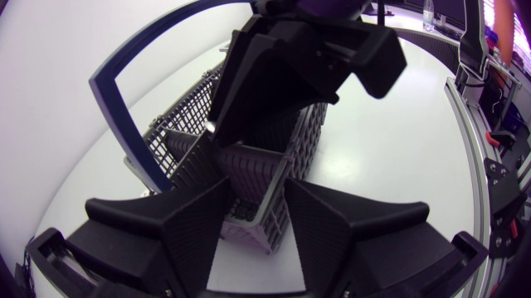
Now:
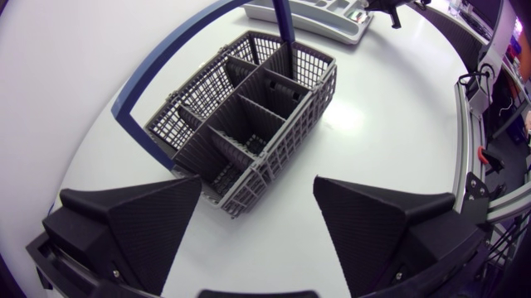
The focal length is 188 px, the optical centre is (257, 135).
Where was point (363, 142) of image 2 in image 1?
[362, 161]
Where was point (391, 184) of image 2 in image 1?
[404, 199]
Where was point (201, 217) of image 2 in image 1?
hidden
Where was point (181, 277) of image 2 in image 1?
out of view
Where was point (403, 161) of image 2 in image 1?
[412, 171]
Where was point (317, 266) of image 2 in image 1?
out of view
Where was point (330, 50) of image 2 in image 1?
hidden
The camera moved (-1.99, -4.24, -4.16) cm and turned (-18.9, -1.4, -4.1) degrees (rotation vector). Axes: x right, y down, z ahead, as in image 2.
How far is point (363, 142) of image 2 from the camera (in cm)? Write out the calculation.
Match in image 1: (362, 161)
Lens distortion: too large to triangulate
Depth by eye ≈ 27.2 cm
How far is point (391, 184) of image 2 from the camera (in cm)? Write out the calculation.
Match in image 1: (404, 199)
Lens distortion: too large to triangulate
Depth by eye ≈ 23.2 cm
